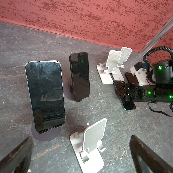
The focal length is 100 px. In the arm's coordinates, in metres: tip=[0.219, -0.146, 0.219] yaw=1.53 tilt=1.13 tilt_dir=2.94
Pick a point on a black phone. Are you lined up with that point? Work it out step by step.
Black phone: pixel (79, 76)
Where the gripper would land, going straight down: (53, 156)
Offset right in the picture: about 0.040 m
Offset up in the picture: about 0.193 m
Picture right, in the arm's axes = (cos(yaw), sin(yaw)) = (cos(1.53), sin(1.53)) = (0.041, 0.999)
Picture up, in the arm's axes = (-sin(yaw), cos(yaw)) = (-0.999, 0.041)
Move = offset right * picture right + offset up * picture up = 0.040 * (0.041, 0.999) + 0.193 * (-0.999, 0.041) = (-0.191, 0.048) m
New position = tip + move = (0.219, -0.146) + (-0.191, 0.048) = (0.028, -0.098) m
Distance to move = sqrt((-0.191)^2 + 0.048^2) = 0.197 m
Lined up (within 0.02 m)? 0.197 >= 0.02, so no
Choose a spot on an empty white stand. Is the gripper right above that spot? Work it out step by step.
Empty white stand: pixel (92, 143)
Where the gripper would land, going straight down: (53, 156)
Offset right in the picture: about 0.078 m
Offset up in the picture: about 0.020 m
Picture right, in the arm's axes = (cos(yaw), sin(yaw)) = (cos(1.53), sin(1.53)) = (0.041, 0.999)
Picture up, in the arm's axes = (-sin(yaw), cos(yaw)) = (-0.999, 0.041)
Move = offset right * picture right + offset up * picture up = 0.078 * (0.041, 0.999) + 0.020 * (-0.999, 0.041) = (-0.017, 0.079) m
New position = tip + move = (0.219, -0.146) + (-0.017, 0.079) = (0.202, -0.067) m
Distance to move = sqrt((-0.017)^2 + 0.079^2) = 0.081 m
Lined up (within 0.02 m)? 0.081 >= 0.02, so no
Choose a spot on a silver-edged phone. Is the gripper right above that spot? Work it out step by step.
Silver-edged phone: pixel (45, 96)
Where the gripper would land, going straight down: (53, 156)
Offset right in the picture: about -0.046 m
Offset up in the picture: about 0.096 m
Picture right, in the arm's axes = (cos(yaw), sin(yaw)) = (cos(1.53), sin(1.53)) = (0.041, 0.999)
Picture up, in the arm's axes = (-sin(yaw), cos(yaw)) = (-0.999, 0.041)
Move = offset right * picture right + offset up * picture up = -0.046 * (0.041, 0.999) + 0.096 * (-0.999, 0.041) = (-0.098, -0.042) m
New position = tip + move = (0.219, -0.146) + (-0.098, -0.042) = (0.121, -0.188) m
Distance to move = sqrt((-0.098)^2 + (-0.042)^2) = 0.107 m
Lined up (within 0.02 m)? 0.107 >= 0.02, so no
